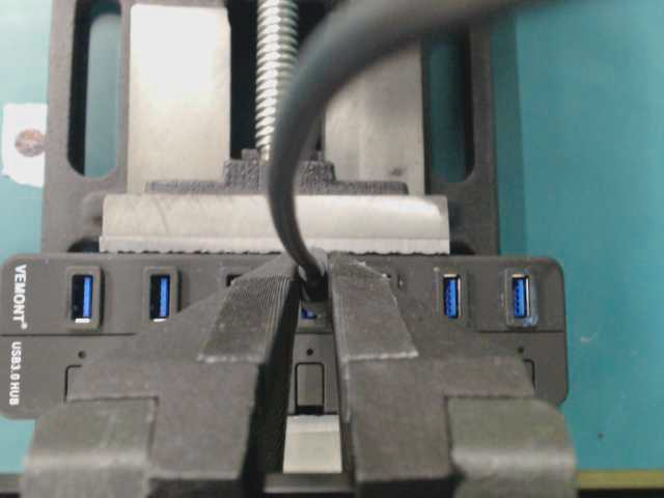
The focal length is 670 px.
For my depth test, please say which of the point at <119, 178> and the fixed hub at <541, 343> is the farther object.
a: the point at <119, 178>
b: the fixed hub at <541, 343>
a
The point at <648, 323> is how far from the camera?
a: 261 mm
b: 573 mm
a
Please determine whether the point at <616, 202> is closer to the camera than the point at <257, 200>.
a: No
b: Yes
a
